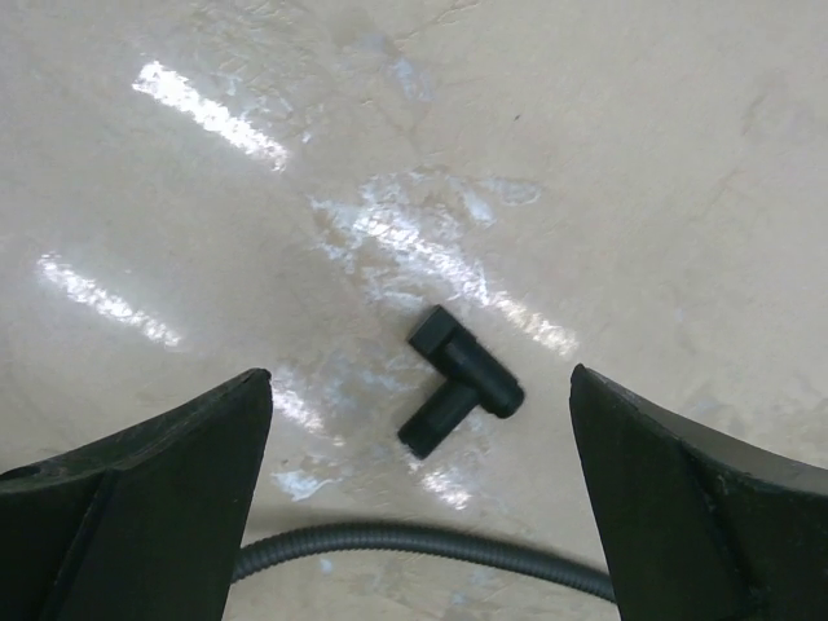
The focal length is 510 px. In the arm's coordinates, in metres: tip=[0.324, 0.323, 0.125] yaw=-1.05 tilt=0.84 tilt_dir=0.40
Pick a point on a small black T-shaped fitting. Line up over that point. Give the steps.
Small black T-shaped fitting: at (479, 381)
Where the gripper would land: (392, 343)
Error right in the image ≈ 0.040 m
Error up in the image ≈ -0.016 m
Image right, in the arm's axes = (cos(yaw), sin(yaw)) = (cos(-1.05), sin(-1.05)) = (0.498, -0.867)
Image up, in the arm's axes = (-sin(yaw), cos(yaw)) = (0.867, 0.498)
Move = error right × image right + error up × image up = 0.040 × (0.498, -0.867) + (-0.016) × (0.867, 0.498) = (0.006, -0.043) m
Target = tip + move = (0.324, 0.323) + (0.006, -0.043) = (0.330, 0.280) m
Length of the move = √(0.006² + (-0.043)²) = 0.043 m
Lined up to begin with (within 0.02 m)? 0.043 ≥ 0.02, so no
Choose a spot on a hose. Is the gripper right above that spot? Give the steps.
Hose: at (360, 536)
Where the gripper would land: (392, 343)
Error right in the image ≈ -0.018 m
Error up in the image ≈ -0.097 m
Image right, in the arm's axes = (cos(yaw), sin(yaw)) = (cos(-1.05), sin(-1.05)) = (0.498, -0.867)
Image up, in the arm's axes = (-sin(yaw), cos(yaw)) = (0.867, 0.498)
Move = error right × image right + error up × image up = -0.018 × (0.498, -0.867) + (-0.097) × (0.867, 0.498) = (-0.093, -0.033) m
Target = tip + move = (0.324, 0.323) + (-0.093, -0.033) = (0.231, 0.290) m
Length of the move = √((-0.093)² + (-0.033)²) = 0.099 m
Lined up (within 0.02 m)? 0.099 ≥ 0.02, so no
